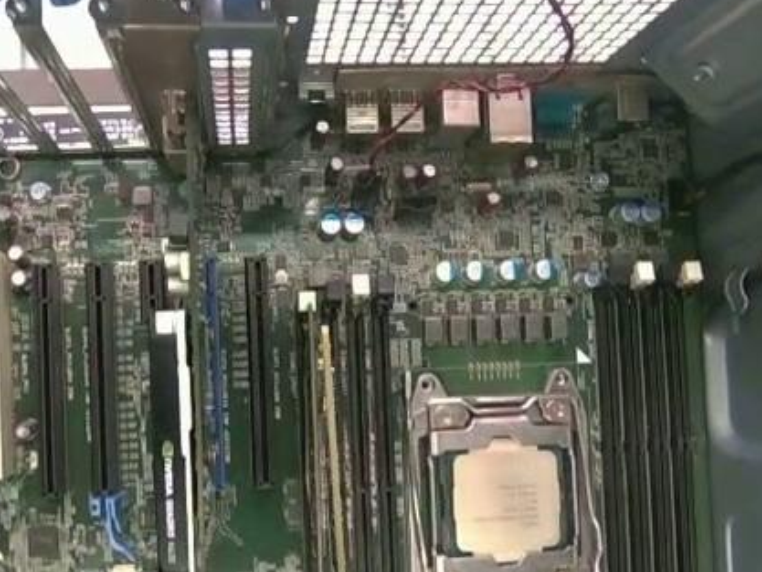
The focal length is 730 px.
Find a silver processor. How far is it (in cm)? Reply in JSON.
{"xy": [508, 503], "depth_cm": 28.7}
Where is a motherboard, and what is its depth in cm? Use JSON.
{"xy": [450, 264], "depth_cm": 28.9}
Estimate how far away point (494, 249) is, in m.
0.298
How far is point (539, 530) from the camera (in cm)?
28.8
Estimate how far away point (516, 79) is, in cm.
27.1
